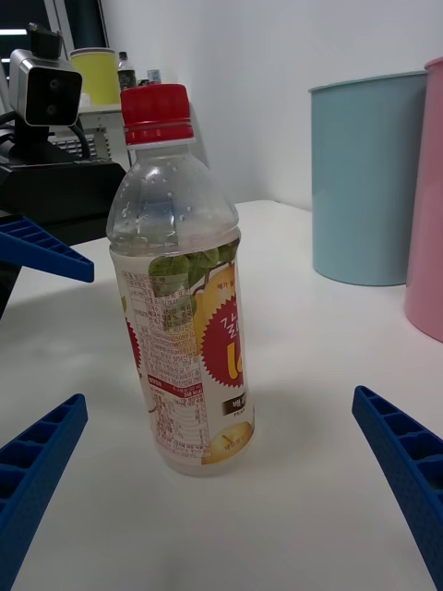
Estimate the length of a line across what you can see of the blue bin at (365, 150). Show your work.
Physical size ≈ 21.5 cm
Edges: (368, 78), (368, 284)
Size in pixels = 284 - 78 = 206 px
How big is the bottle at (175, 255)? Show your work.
Physical size ≈ 20.3 cm
Edges: (154, 84), (203, 473)
Size in pixels = sqrt((203 - 154)^2 + (473 - 84)^2) = 392 px
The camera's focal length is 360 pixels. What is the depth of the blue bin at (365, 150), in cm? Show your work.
Distance from the camera = focal length * physical size / size in pixels = 360 * 21.5 / 206 = 37.6 cm
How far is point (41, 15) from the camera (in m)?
2.83
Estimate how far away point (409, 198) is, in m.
0.38
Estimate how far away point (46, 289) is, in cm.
52.2
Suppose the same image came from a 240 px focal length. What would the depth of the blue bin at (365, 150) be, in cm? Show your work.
Distance from the camera = focal length * physical size / size in pixels = 240 * 21.5 / 206 = 25.0 cm
